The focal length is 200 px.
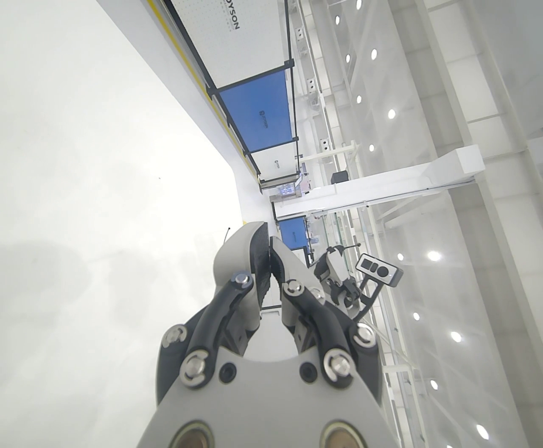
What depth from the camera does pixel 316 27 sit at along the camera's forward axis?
4130 mm

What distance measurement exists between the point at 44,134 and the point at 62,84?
6.9 centimetres

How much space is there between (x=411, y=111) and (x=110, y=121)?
377.2 cm

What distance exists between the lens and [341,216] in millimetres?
4595

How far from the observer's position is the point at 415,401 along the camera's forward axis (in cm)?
353.3

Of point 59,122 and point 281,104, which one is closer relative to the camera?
point 59,122

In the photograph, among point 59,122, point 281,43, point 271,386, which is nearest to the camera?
point 271,386

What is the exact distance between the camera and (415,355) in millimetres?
3609

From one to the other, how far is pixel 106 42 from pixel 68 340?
14.87 inches

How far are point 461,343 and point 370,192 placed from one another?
8.115ft

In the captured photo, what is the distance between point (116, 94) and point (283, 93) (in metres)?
1.964

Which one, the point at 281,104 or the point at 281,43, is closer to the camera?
the point at 281,43

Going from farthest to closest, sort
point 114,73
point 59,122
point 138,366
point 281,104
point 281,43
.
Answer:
point 281,104 → point 281,43 → point 114,73 → point 138,366 → point 59,122

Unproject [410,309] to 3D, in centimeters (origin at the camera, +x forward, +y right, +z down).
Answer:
(359.2, 274.4, 140.9)

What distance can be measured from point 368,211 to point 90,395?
184.07 inches

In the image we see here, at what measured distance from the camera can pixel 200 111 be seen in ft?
5.258

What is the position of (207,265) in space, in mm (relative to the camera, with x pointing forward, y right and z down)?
(460, -128, 77)

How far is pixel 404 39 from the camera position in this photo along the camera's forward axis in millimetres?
2553

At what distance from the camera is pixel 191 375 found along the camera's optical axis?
6.2 cm

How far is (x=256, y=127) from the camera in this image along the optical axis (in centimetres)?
223.6

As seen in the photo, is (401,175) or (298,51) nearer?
(401,175)

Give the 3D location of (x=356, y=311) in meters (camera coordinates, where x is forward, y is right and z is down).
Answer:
(0.291, 0.138, 0.116)

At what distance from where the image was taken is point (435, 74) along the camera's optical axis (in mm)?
2260
